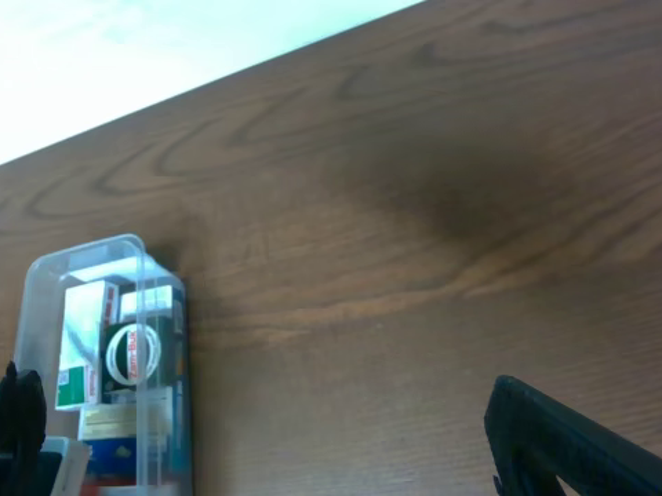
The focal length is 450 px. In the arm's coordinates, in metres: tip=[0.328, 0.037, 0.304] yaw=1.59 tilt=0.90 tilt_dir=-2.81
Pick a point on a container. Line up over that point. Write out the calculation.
Container: at (111, 261)
Going straight down, the gripper lands at: (403, 433)
Gap right in the picture ≈ -0.249 m
Gap up in the picture ≈ 0.153 m
Picture right, in the arm's axes = (cos(yaw), sin(yaw)) = (cos(1.59), sin(1.59)) = (-0.019, 1.000)
Picture up, in the arm's axes = (-sin(yaw), cos(yaw)) = (-1.000, -0.019)
Move = gap right × picture right + gap up × picture up = -0.249 × (-0.019, 1.000) + 0.153 × (-1.000, -0.019) = (-0.148, -0.252) m
Goal = tip + move = (0.328, 0.037) + (-0.148, -0.252) = (0.180, -0.215) m
Distance to move = √((-0.148)² + (-0.252)²) = 0.292 m
Lined up before the move (within 0.02 m)? 0.292 ≥ 0.02, so no
